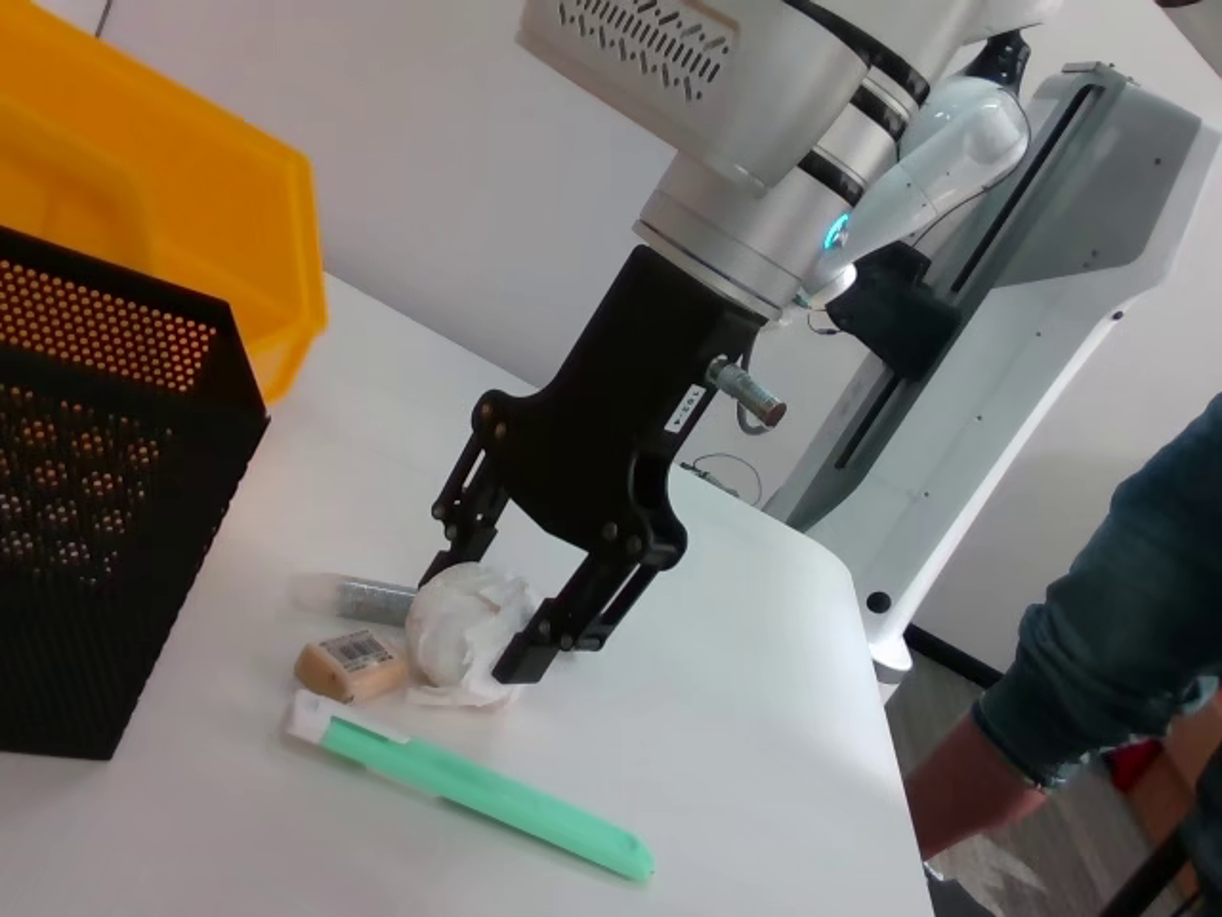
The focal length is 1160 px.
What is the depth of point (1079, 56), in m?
2.43
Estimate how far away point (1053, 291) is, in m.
1.91
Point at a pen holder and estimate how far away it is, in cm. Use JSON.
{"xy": [134, 415], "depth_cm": 26.3}
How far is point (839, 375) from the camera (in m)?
2.56
